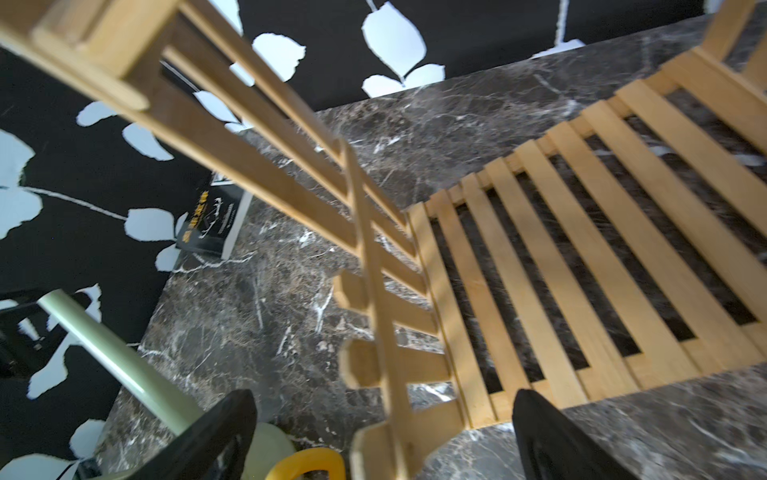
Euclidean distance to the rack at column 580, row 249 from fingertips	8 inches
